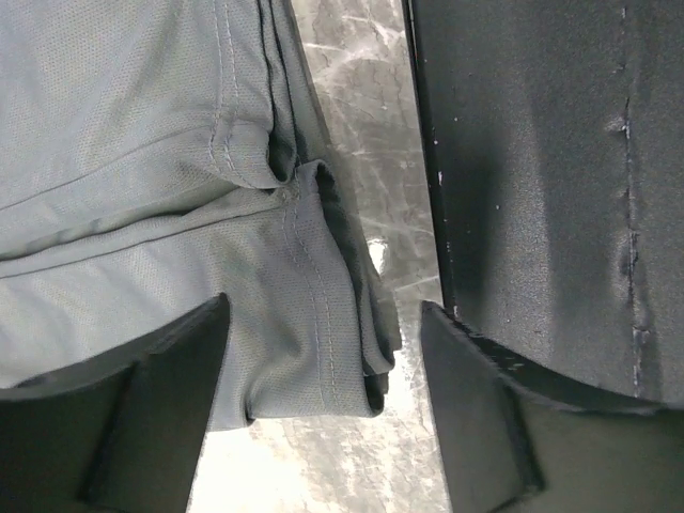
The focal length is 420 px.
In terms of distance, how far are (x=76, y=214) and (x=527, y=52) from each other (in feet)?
0.69

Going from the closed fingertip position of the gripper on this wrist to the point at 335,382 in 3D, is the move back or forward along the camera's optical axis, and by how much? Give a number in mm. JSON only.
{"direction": "forward", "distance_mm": 20}

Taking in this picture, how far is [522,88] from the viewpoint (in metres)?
0.14

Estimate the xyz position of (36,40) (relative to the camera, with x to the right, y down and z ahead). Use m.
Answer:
(-0.139, -0.100, 0.189)

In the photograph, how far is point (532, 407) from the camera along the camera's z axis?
6.3 cm

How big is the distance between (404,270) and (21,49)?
8.01 inches

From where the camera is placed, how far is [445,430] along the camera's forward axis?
11.6 cm

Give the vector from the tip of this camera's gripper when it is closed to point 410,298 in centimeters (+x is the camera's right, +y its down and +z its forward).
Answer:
(3.5, -0.2, 2.2)

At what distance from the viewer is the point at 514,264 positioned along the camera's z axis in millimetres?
155

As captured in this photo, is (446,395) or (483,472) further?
(446,395)

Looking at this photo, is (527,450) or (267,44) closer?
(527,450)

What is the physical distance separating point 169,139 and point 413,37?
10.7 centimetres

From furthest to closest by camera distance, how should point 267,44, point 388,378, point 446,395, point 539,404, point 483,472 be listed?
point 388,378, point 267,44, point 446,395, point 483,472, point 539,404

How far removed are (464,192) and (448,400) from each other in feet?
0.25

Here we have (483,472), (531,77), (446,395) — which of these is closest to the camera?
(483,472)

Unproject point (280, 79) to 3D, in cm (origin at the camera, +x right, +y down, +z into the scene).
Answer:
(-2.3, -7.0, 16.2)

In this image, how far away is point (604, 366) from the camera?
0.15 metres

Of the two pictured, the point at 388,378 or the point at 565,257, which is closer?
the point at 565,257

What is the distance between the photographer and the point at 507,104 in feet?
0.47

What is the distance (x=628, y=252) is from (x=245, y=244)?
14.0 cm

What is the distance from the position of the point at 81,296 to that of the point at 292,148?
146 mm

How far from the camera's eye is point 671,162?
132 millimetres

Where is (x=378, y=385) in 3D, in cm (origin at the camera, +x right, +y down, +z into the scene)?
(1.7, 5.5, 18.3)

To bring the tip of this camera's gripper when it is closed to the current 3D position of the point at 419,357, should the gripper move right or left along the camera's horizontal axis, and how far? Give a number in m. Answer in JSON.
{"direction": "right", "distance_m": 0.039}

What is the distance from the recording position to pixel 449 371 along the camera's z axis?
111 mm

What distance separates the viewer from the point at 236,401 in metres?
0.18

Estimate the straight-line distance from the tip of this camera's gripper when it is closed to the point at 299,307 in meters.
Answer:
0.02
